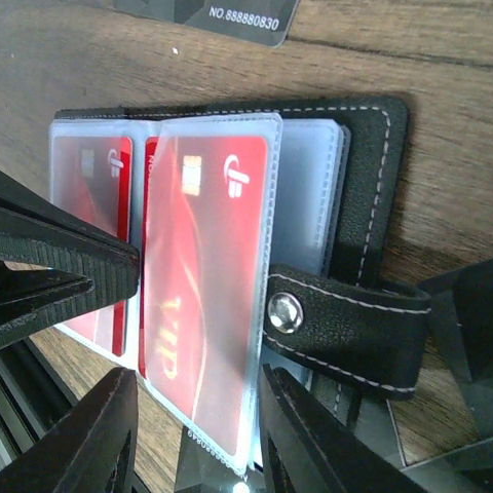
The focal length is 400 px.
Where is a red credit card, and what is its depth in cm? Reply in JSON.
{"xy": [205, 182], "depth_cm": 10.9}
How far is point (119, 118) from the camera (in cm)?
15.4
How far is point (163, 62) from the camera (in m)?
0.14
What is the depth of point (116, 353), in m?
0.16
